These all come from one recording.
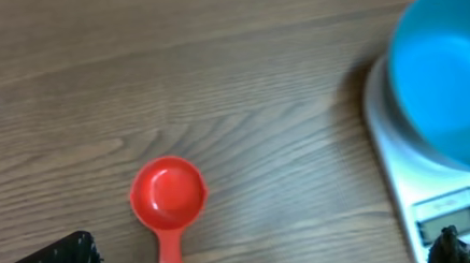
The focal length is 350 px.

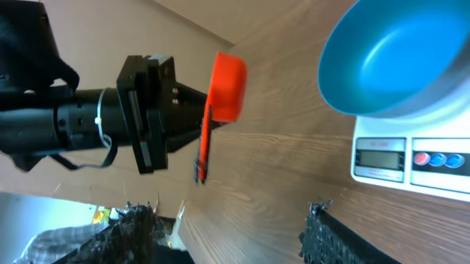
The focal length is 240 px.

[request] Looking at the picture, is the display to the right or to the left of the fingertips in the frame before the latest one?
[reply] right
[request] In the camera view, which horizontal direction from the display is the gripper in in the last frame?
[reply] left
